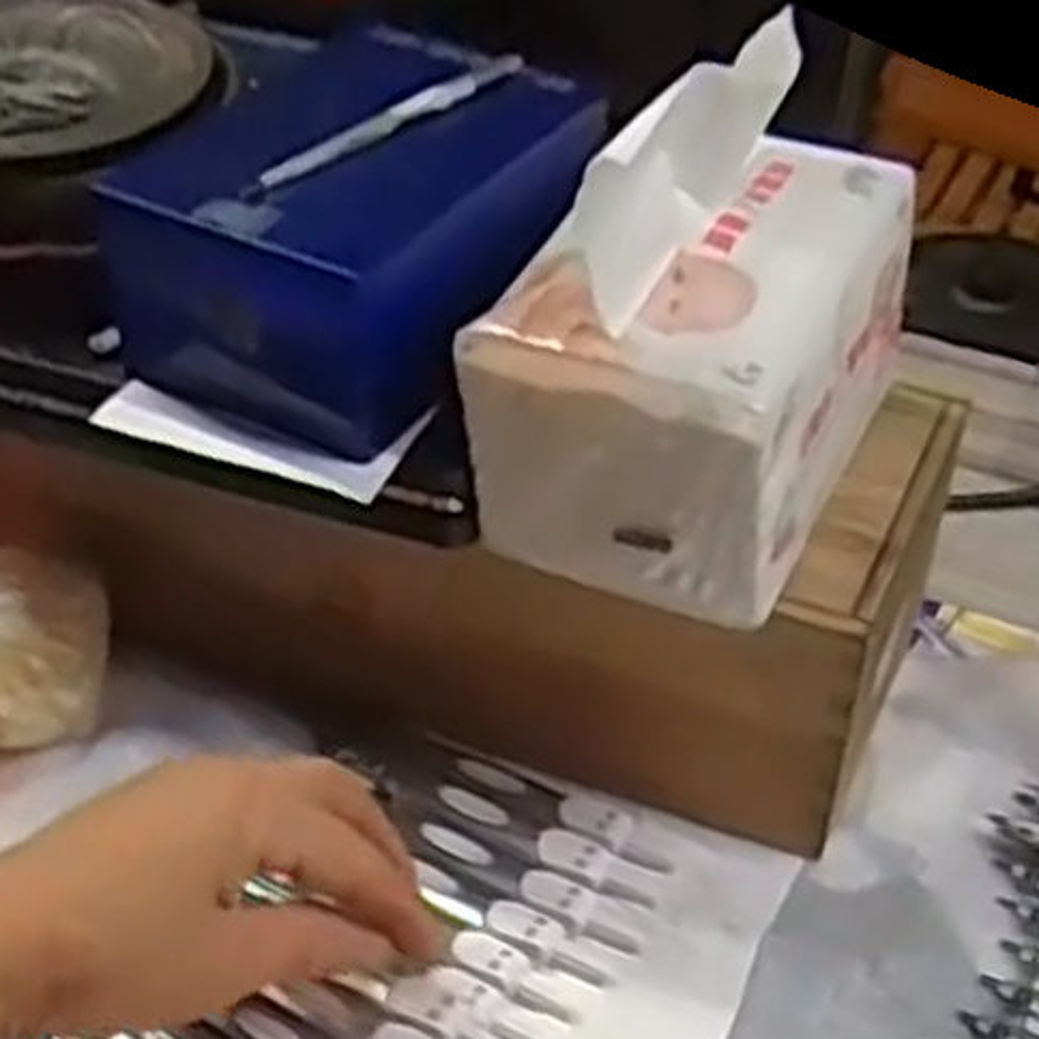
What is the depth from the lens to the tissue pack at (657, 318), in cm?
47.4
